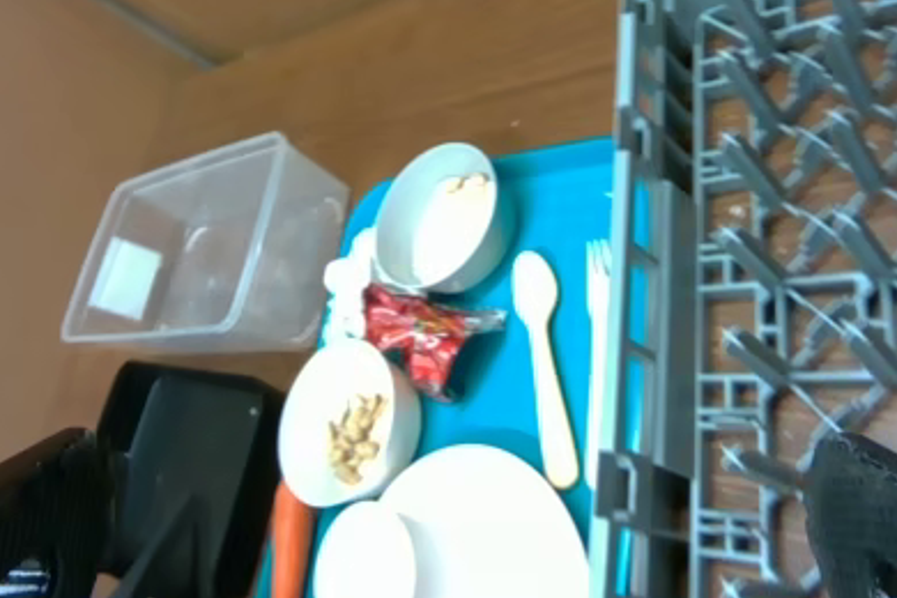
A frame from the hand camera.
The planar move that aligns the end effector with the white plate seen at (493, 532) is 2.1 cm right and 31.4 cm down.
The remaining forward travel before the fingers are even with the white plate seen at (493, 532) is 26.5 cm.
